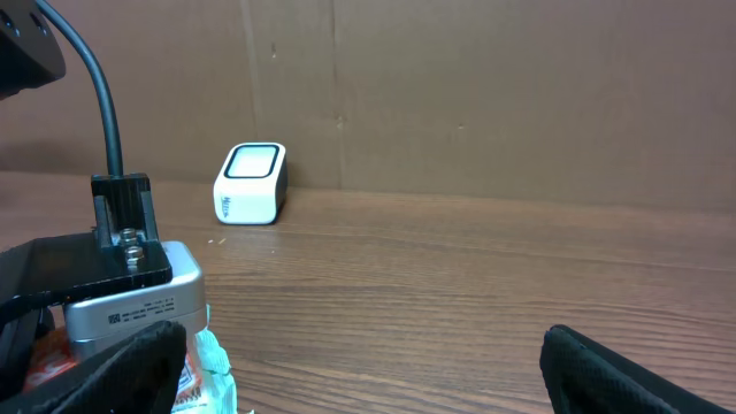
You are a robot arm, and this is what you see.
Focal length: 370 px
Input: Determine whether the spot at [466, 255] is positioned farther from the camera than the spot at [384, 147].
Output: no
Input: Determine whether the spot at [453, 338] is positioned farther from the camera than the brown cardboard wall seen at [495, 93].
Output: no
Input: Determine whether the spot at [682, 104] is positioned farther from the camera than the spot at [114, 23].
Output: no
Input: Determine whether the spot at [331, 51] is positioned farther from the camera than the spot at [228, 267].
Output: yes
Input: Using depth, how far is the spot at [682, 104] from the spot at [228, 267]?
Output: about 0.622 metres
